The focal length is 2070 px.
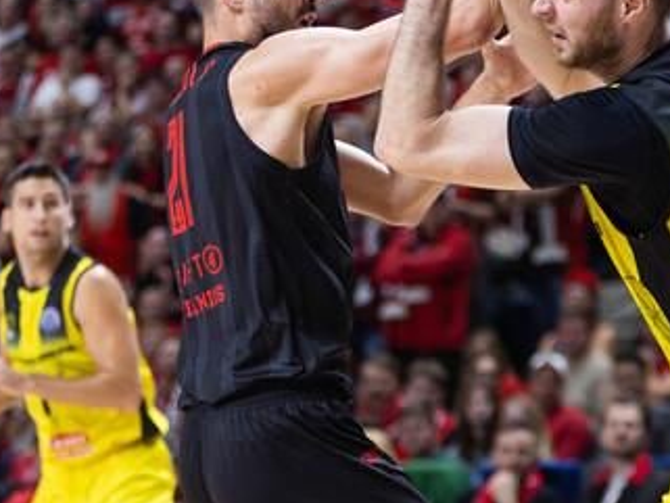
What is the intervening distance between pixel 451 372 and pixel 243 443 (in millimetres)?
7374

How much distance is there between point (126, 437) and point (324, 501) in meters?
2.83

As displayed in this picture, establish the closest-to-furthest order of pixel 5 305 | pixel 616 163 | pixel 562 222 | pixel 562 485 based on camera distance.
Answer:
pixel 616 163
pixel 5 305
pixel 562 485
pixel 562 222

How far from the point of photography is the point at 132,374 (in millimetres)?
6898

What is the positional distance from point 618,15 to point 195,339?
51.7 inches

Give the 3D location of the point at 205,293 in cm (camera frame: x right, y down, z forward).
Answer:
(-29, 9, 470)

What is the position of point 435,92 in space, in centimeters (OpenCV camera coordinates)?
(19, -31, 402)

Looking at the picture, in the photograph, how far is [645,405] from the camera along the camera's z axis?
33.0 feet

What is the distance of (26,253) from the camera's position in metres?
7.32

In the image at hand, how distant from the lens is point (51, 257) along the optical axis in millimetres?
7308

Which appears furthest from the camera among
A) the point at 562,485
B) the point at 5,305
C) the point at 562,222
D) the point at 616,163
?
the point at 562,222

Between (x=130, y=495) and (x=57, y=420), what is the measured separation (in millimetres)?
377

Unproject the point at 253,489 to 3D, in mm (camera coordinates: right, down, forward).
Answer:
(-174, 510, 4461)

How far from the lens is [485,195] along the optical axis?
12.4 meters

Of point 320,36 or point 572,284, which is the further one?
point 572,284

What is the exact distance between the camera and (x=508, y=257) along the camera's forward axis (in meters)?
12.1

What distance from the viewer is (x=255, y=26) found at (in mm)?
4798

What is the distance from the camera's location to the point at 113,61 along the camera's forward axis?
15.4 metres

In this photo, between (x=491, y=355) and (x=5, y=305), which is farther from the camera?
(x=491, y=355)

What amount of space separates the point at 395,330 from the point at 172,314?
1.45m

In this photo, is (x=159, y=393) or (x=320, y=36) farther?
(x=159, y=393)

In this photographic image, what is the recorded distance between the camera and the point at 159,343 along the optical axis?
1181cm

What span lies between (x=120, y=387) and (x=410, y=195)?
2.02 meters
